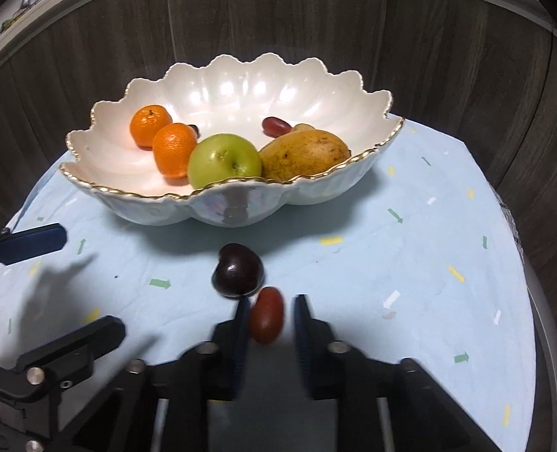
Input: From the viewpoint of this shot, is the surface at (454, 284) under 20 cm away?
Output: yes
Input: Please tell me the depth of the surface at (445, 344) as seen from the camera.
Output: about 10.2 cm
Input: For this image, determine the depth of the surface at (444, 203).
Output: about 17.8 cm
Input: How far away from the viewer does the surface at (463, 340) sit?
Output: about 10.1 cm
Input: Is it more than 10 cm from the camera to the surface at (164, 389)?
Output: no
